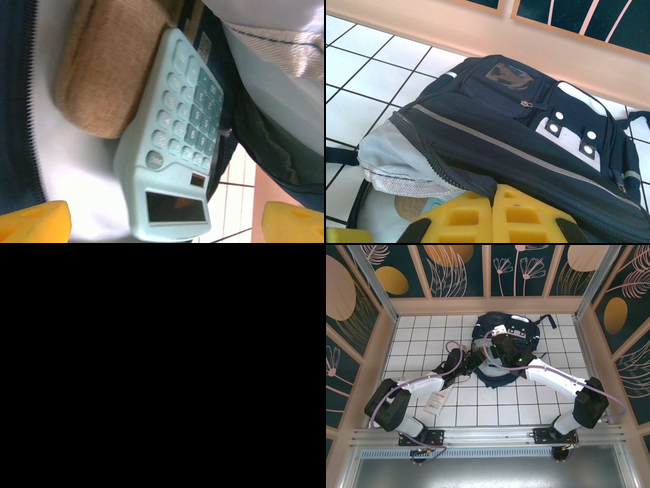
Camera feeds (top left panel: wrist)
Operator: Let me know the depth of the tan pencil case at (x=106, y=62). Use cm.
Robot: 14.4 centimeters
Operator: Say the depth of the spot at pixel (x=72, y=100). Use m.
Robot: 0.138 meters
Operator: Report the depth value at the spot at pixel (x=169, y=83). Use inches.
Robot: 6.7 inches
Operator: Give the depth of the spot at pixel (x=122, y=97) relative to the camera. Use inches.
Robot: 6.1 inches
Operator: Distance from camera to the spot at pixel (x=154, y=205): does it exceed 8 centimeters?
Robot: yes
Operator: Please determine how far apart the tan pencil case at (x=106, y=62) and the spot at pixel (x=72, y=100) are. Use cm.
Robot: 3.0 centimeters
